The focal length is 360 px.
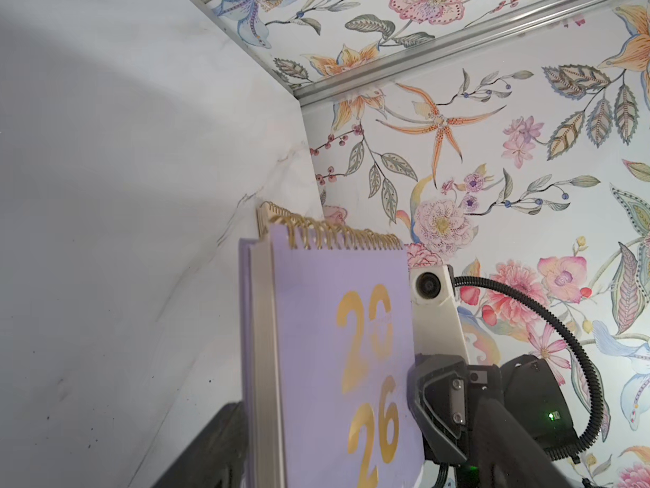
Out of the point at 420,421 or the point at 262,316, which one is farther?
the point at 420,421

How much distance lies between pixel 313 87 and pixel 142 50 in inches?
18.92

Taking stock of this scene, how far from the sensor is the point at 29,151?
219mm

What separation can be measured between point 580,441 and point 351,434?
0.826 feet

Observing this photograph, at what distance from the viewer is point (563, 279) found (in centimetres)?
64.2

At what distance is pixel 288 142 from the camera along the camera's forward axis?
616mm

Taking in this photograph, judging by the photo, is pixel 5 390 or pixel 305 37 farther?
pixel 305 37

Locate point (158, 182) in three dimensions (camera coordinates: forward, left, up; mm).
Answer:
(308, 136, 49)

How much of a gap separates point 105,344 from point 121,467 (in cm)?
6.8

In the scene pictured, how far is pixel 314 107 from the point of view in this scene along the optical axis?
2.589 feet

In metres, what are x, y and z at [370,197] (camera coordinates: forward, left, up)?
(0.755, -0.101, 0.095)

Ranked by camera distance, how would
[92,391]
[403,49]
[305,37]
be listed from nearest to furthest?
[92,391], [305,37], [403,49]

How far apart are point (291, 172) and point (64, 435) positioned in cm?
44.8

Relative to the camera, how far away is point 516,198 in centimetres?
66.5

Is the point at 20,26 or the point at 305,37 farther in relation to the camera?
the point at 305,37

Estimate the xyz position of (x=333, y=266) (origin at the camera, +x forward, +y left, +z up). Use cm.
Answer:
(14.0, -0.4, -0.8)

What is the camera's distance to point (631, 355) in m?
0.612

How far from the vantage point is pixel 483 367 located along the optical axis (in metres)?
0.273

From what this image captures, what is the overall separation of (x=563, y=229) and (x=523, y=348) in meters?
0.230

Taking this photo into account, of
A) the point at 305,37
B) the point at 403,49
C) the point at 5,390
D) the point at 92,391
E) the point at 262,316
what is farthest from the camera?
the point at 403,49

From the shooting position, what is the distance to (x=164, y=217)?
0.306 m

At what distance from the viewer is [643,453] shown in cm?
61.1

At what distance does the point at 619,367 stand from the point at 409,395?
656 millimetres
